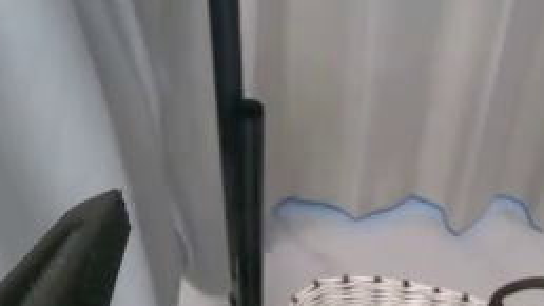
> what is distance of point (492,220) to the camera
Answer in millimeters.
about 1485 millimeters
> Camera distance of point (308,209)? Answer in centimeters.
about 146.8 centimeters
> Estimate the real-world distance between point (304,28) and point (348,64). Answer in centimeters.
about 11.3 centimeters
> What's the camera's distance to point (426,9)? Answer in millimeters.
about 1160 millimeters
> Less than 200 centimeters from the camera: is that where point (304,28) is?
yes
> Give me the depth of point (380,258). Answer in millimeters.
about 1389 millimeters
